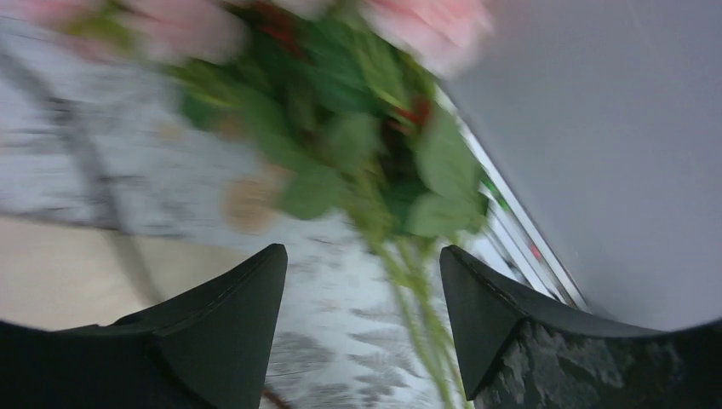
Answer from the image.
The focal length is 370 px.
[request] The flowers near 340,145 left of the gripper?
[reply] yes
[request] Along the line the hand is pointing, how far ahead of the fingertips does the flowers near 340,145 lie? [centimetres] Number only.
[reply] 8.2
